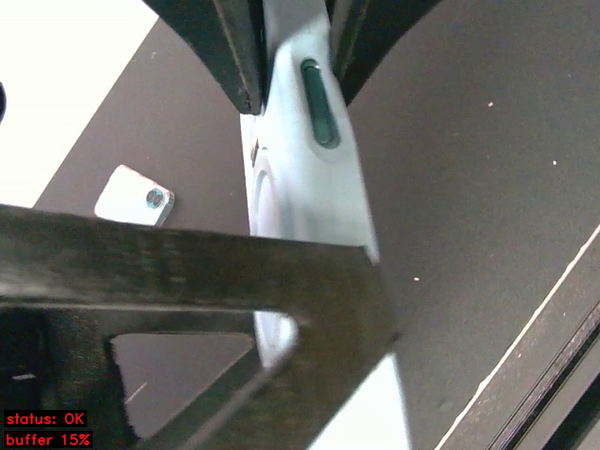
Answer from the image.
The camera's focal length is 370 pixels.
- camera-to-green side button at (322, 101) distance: 7 cm
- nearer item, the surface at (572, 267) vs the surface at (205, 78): the surface at (572, 267)
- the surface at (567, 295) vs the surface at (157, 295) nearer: the surface at (157, 295)
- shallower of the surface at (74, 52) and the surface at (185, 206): the surface at (185, 206)
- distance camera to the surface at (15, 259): 4 cm
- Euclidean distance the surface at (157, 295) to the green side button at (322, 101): 4 cm
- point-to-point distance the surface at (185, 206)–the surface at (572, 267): 34 cm
